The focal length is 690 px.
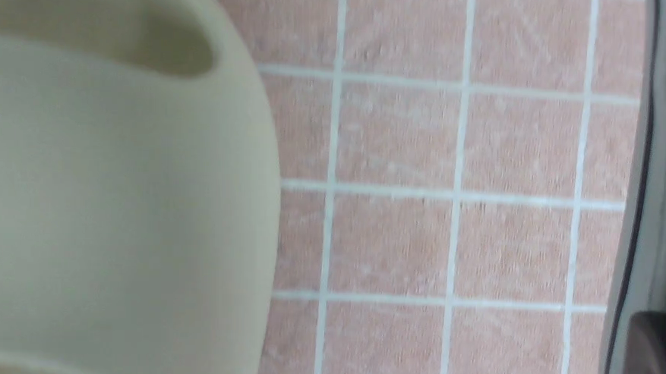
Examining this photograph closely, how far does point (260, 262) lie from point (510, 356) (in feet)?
0.356

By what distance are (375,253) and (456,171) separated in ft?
0.147

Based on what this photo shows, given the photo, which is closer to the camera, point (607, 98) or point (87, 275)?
point (87, 275)

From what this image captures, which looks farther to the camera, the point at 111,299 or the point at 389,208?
the point at 389,208

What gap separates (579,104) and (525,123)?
0.023 meters

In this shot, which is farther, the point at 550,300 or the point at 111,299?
the point at 550,300

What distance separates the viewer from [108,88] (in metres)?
0.206

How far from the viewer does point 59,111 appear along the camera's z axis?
199mm

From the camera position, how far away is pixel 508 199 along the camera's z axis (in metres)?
0.265

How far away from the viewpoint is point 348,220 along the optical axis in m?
0.264

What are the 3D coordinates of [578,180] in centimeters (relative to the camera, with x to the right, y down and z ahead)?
(9.7, -0.3, 26.6)

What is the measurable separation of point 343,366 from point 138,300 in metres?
0.103

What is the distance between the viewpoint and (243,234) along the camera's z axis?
0.734 feet

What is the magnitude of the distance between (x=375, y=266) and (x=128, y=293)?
10.5 centimetres

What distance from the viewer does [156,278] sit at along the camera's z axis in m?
0.193

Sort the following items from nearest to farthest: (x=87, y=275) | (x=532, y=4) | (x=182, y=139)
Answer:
(x=87, y=275), (x=182, y=139), (x=532, y=4)

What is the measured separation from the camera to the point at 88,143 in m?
0.197

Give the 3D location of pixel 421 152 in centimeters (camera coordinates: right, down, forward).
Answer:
(3.4, -1.4, 26.4)

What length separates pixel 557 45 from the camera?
264 millimetres

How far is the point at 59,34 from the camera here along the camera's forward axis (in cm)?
24.3

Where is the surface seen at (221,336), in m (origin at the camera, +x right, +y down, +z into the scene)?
(-0.034, 0.046, 0.212)

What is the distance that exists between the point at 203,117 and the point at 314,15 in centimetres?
7.0

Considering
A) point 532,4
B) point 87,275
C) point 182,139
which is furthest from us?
point 532,4
